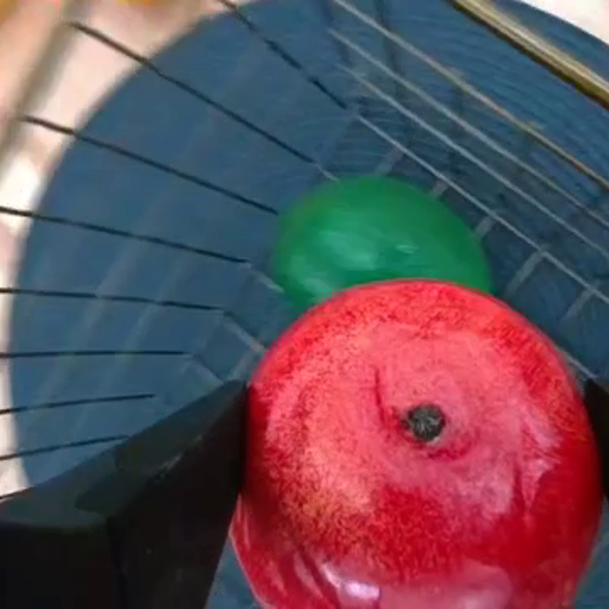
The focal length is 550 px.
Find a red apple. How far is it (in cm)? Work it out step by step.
Location: (418, 447)
Edges: (247, 444), (596, 444)
Apparent size = 596 - 247 = 349 px
Actual size ≈ 6.0 cm
Distance from the camera = focal length · actual size / apparent size = 550 · 6.0 / 349 = 9.5 cm
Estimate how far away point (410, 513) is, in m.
0.084
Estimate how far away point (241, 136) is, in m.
0.255
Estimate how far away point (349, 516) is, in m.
0.085
